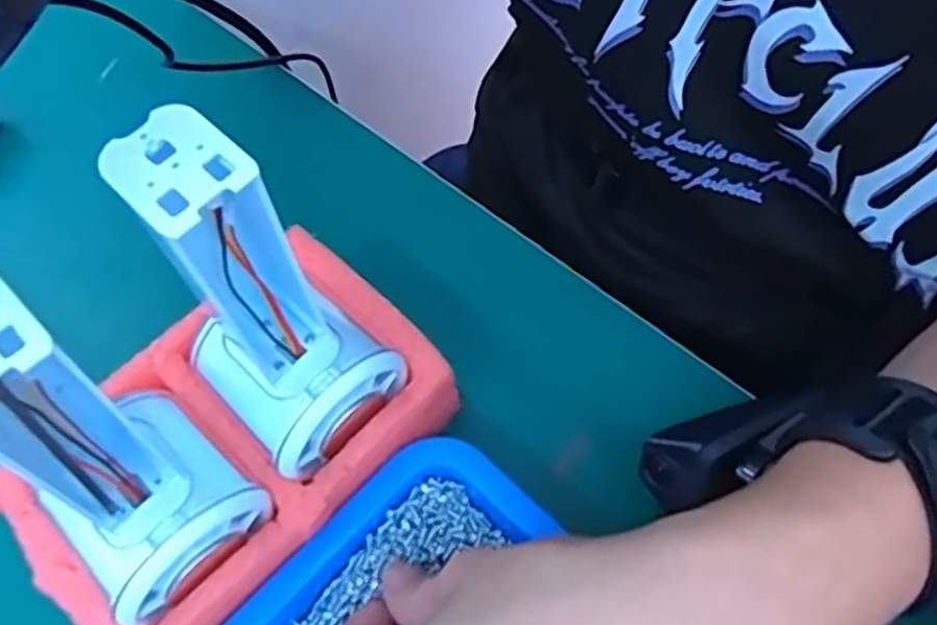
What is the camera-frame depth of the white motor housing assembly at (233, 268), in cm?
22.5
